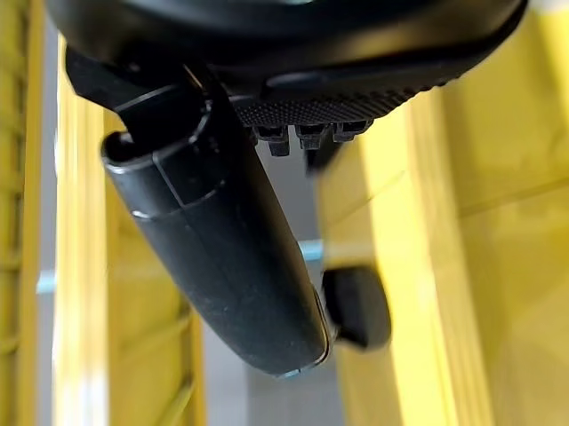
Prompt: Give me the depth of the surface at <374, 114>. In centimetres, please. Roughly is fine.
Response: 8 centimetres

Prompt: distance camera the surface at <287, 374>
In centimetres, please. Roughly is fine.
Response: 11 centimetres

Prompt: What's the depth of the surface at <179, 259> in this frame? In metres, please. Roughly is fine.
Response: 0.07 metres

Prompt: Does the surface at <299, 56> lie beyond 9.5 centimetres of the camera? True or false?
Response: false

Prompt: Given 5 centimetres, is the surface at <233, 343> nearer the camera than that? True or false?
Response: false

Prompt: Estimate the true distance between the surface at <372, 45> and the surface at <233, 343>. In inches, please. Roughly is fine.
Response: 4 inches

